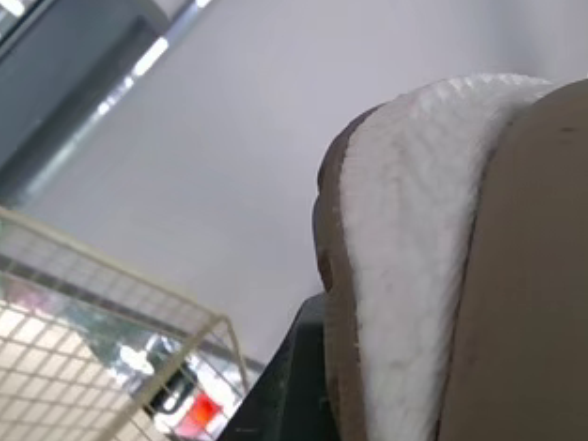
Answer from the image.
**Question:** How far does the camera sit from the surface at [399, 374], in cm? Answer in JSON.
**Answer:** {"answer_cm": 6.2}

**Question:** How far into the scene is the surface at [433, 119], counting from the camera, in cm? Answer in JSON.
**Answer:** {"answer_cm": 7.5}

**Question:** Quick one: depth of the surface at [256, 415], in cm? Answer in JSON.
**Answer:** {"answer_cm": 7.0}

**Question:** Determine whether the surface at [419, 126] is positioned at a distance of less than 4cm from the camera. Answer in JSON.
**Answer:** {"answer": false}

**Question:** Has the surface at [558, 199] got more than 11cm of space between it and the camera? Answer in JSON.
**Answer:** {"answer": false}

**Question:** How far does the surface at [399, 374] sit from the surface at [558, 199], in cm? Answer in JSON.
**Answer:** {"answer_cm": 2.1}

